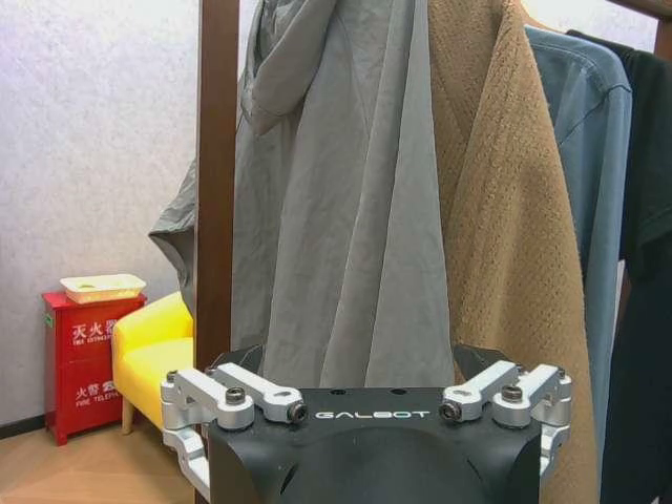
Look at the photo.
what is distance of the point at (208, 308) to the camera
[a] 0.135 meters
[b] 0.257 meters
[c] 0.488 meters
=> c
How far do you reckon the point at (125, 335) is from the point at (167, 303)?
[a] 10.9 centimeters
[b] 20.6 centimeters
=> b
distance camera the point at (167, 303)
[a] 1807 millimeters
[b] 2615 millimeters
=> a
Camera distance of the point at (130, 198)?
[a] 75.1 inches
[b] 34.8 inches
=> a
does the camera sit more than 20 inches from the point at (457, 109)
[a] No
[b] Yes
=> a
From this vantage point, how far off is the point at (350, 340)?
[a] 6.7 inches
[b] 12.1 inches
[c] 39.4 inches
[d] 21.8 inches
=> b
